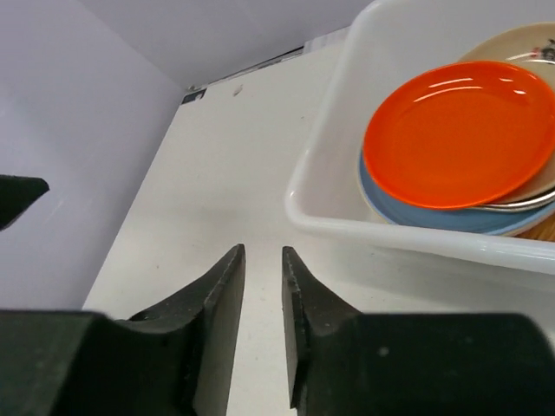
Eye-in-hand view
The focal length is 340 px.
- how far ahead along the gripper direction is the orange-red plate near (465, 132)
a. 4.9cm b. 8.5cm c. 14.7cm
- c
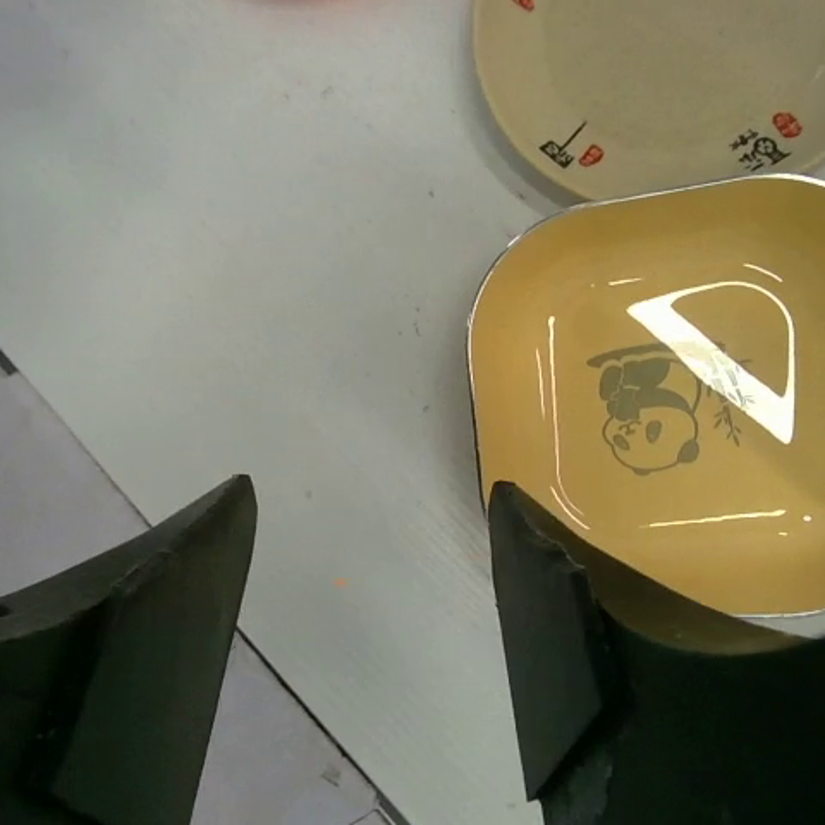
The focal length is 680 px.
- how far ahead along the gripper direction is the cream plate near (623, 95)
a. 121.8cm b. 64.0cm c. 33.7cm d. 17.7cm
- d
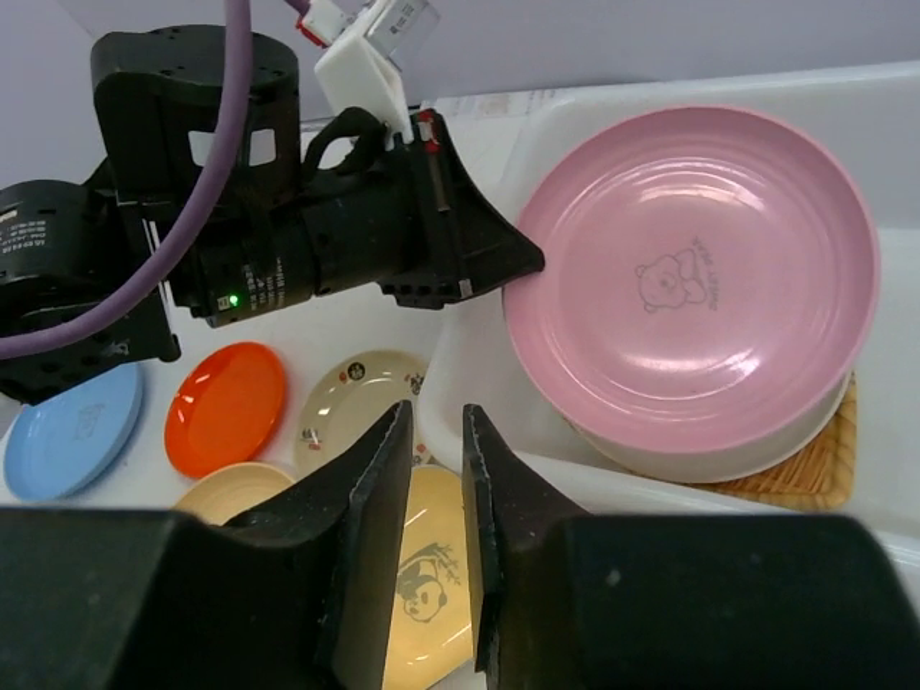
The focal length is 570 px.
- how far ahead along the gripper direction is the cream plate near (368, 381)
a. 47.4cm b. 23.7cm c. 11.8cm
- b
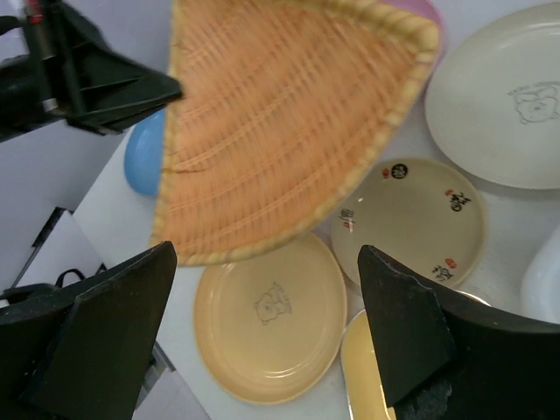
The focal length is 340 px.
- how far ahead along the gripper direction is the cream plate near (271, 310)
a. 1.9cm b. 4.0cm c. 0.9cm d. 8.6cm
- d
